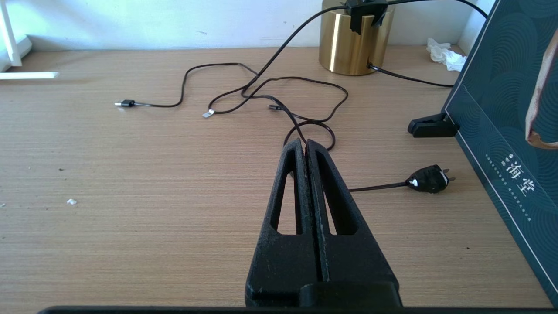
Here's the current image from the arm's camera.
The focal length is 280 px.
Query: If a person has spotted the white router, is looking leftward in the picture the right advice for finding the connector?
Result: no
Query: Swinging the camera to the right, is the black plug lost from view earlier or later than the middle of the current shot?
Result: later
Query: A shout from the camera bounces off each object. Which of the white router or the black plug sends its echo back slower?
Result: the white router
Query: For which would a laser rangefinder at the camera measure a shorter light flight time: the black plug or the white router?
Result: the black plug
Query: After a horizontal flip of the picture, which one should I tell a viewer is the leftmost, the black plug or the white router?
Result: the black plug
